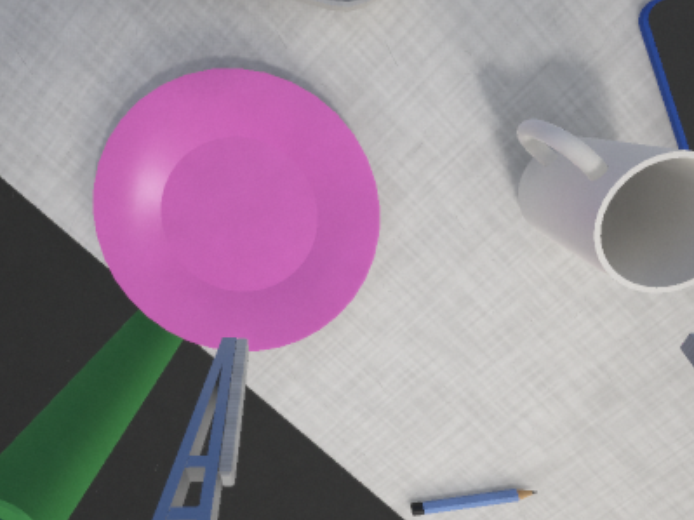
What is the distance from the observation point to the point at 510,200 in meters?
0.348

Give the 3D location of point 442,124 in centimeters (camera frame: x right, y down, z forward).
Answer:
(6.2, -8.9, 33.1)

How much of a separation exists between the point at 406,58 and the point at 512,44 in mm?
66

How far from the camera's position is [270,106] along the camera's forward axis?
1.025ft

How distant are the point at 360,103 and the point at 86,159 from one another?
192mm

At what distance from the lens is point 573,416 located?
401mm

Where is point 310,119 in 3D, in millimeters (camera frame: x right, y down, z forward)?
(-24, -90, 314)

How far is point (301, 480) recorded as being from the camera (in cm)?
133.7

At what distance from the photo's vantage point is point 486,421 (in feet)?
1.315

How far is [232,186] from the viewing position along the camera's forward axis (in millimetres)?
335

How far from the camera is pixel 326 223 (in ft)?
1.124

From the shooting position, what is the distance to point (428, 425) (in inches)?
15.77
